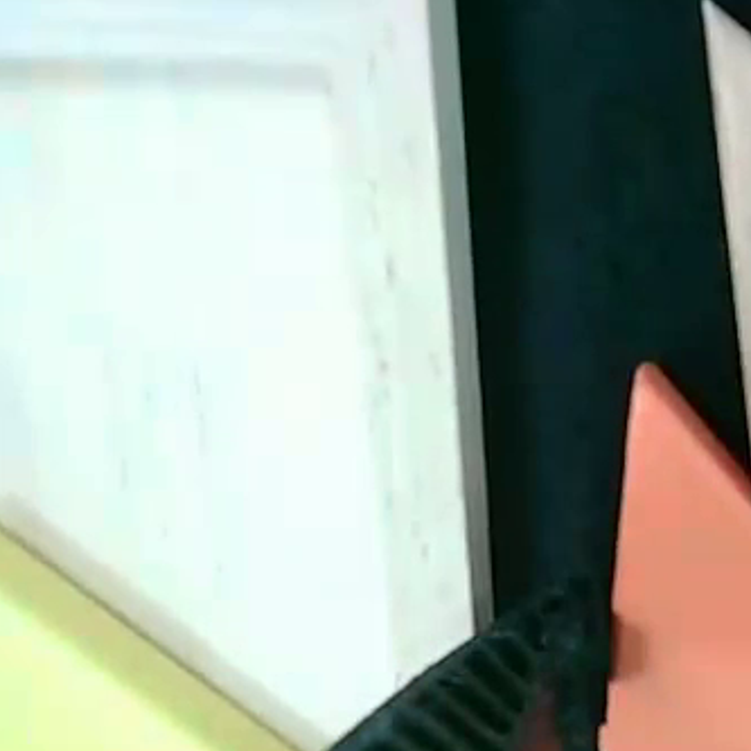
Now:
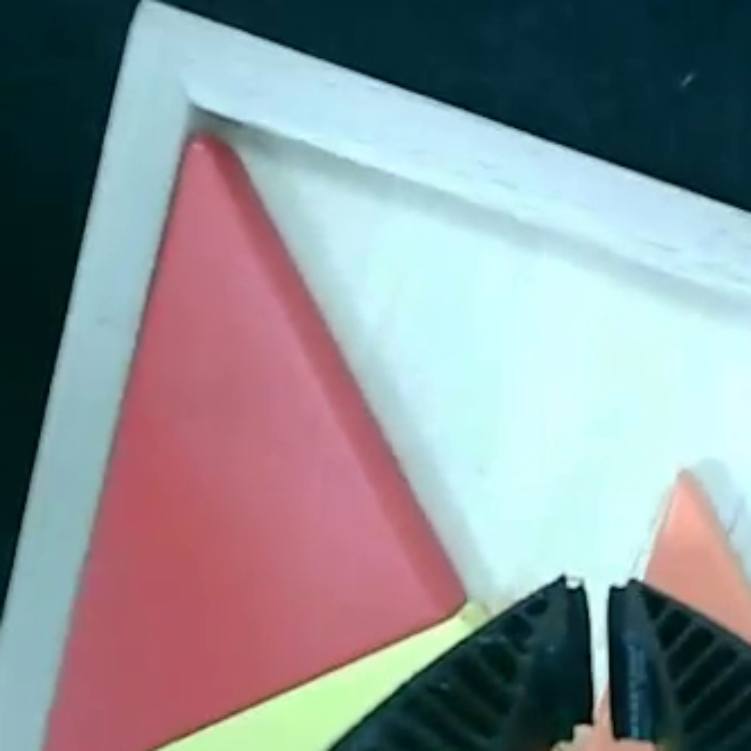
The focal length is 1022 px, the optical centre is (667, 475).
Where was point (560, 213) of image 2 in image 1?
out of view
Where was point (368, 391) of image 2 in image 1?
out of view
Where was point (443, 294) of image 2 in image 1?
out of view
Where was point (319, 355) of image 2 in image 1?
out of view
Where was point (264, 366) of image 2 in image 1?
out of view
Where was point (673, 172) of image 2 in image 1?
out of view
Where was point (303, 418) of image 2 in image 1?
out of view
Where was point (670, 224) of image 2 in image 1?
out of view
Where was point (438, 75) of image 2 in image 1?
out of view
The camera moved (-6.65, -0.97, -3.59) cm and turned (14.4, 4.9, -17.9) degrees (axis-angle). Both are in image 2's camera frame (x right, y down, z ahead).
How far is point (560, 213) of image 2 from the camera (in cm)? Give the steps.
In image 1: out of view, so can't triangulate
Depth by eye ~ 13.0 cm
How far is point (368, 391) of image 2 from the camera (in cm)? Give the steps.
In image 1: out of view, so can't triangulate
Depth by eye ~ 13.8 cm
